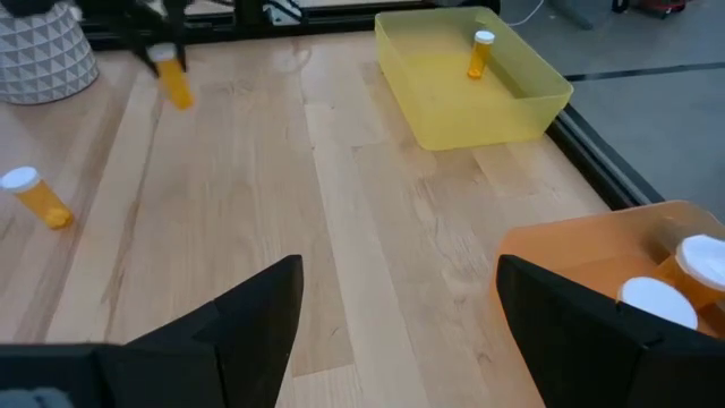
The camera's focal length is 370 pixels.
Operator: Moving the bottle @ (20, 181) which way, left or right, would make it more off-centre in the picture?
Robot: left
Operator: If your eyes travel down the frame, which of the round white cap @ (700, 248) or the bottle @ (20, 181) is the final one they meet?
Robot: the round white cap
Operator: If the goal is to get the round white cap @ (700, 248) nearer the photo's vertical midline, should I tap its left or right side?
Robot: right
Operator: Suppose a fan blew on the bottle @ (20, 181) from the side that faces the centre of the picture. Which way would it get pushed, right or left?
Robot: left
